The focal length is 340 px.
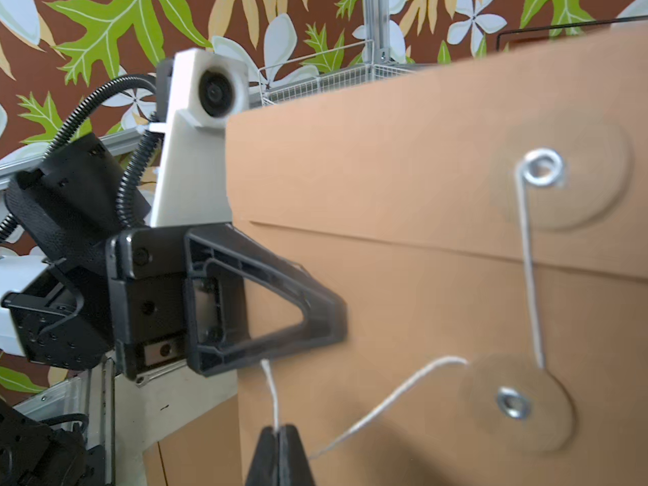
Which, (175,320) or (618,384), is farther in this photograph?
(175,320)

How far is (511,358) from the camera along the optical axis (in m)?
0.091

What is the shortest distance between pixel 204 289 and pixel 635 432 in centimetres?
13.9

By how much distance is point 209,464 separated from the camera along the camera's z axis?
0.493m

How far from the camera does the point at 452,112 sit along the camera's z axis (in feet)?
0.297

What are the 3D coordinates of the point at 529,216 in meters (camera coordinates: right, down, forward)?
(0.045, -0.005, 0.083)

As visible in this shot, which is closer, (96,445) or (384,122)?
(384,122)

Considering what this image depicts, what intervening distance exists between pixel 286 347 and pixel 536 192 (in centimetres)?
9.3

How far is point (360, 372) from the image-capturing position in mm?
121

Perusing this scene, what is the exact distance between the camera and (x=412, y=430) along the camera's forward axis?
111mm

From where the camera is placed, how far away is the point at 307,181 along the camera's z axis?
0.123 meters

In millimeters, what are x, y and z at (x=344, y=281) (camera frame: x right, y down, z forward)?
(6, 13, 120)

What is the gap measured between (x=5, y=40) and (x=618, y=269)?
67.7 cm

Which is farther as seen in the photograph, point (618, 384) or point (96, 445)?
point (96, 445)

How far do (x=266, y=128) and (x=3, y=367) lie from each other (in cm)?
78.8

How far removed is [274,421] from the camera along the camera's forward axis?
0.156 metres

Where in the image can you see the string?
(386, 405)

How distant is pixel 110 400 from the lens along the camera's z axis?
60.5cm
